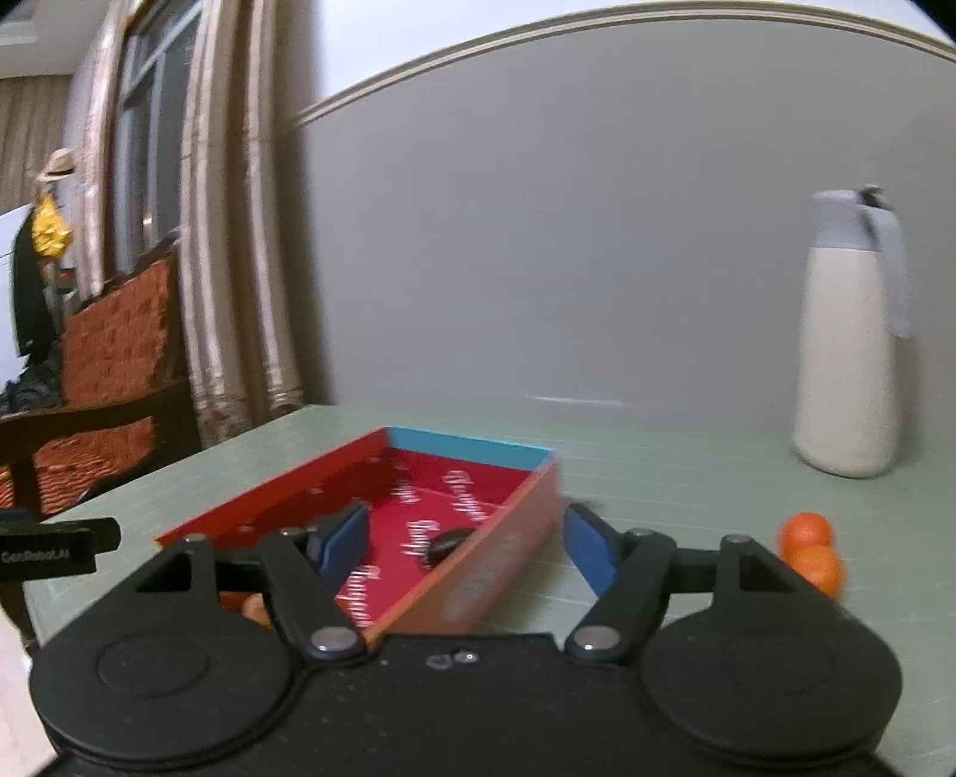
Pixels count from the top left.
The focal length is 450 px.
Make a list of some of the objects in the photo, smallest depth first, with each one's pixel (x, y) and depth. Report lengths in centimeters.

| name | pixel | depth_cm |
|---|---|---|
| orange fruit | [819, 564] | 18.2 |
| orange fruit | [800, 529] | 21.9 |
| black oval object | [441, 546] | 27.6 |
| red box | [416, 485] | 41.4 |
| beige curtain | [244, 375] | 75.7 |

